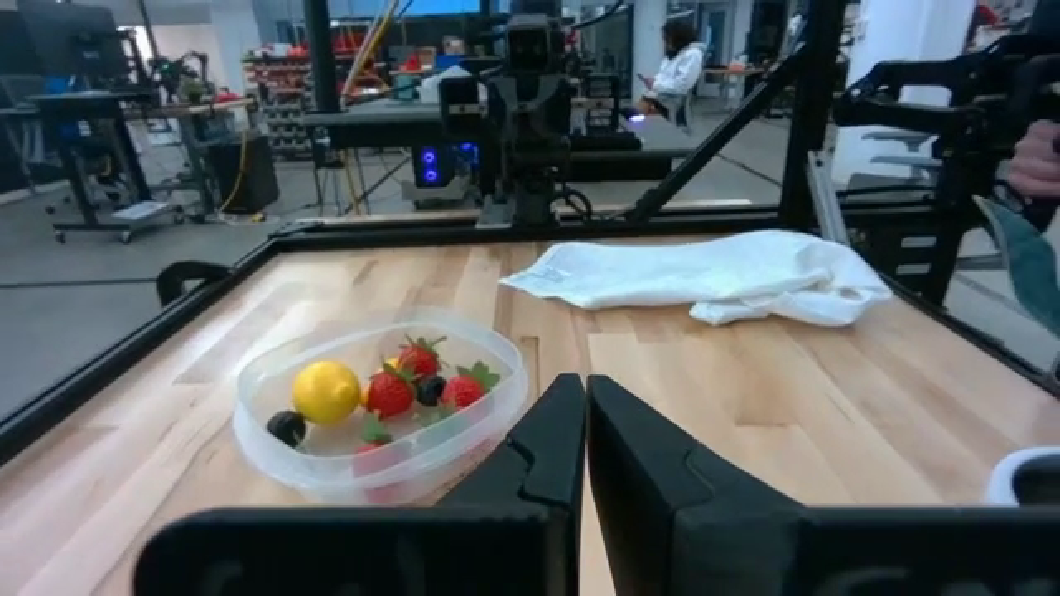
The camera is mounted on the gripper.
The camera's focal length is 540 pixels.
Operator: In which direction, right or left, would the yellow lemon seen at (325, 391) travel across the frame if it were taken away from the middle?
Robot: Left.
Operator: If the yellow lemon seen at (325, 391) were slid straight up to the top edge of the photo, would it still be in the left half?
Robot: Yes.
